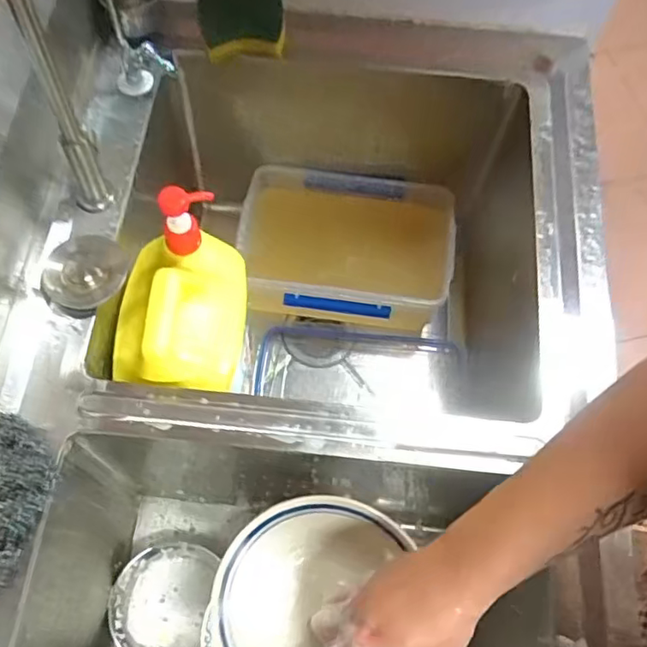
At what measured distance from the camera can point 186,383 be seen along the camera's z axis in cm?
56.1

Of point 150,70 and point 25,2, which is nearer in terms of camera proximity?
point 25,2

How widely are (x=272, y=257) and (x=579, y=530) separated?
62.3cm

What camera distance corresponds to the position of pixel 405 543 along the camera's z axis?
0.440 m

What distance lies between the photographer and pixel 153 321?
21.51 inches

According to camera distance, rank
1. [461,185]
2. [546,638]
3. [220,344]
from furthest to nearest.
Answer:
[461,185] → [220,344] → [546,638]

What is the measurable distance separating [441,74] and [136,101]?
0.370 metres

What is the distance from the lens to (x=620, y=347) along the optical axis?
1.454 m

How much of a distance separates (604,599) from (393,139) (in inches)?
24.86

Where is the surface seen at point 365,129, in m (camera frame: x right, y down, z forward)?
(0.055, -0.258, 0.843)

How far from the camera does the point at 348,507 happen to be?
1.480ft

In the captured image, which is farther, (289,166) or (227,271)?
(289,166)

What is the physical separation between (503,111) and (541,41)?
0.299ft

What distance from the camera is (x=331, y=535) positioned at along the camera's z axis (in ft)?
1.538

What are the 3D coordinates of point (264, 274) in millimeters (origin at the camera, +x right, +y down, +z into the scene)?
(-91, -67, 875)

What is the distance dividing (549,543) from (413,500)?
0.389 m

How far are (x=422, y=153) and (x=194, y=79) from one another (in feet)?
1.053

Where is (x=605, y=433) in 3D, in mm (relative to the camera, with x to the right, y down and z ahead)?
(176, 71, 356)

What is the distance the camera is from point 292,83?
0.810 metres

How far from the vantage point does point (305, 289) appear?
0.808 meters

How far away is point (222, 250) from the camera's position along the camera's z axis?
26.20 inches

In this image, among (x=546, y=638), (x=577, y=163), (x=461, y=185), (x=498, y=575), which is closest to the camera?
(x=498, y=575)

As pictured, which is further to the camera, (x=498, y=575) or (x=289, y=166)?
(x=289, y=166)
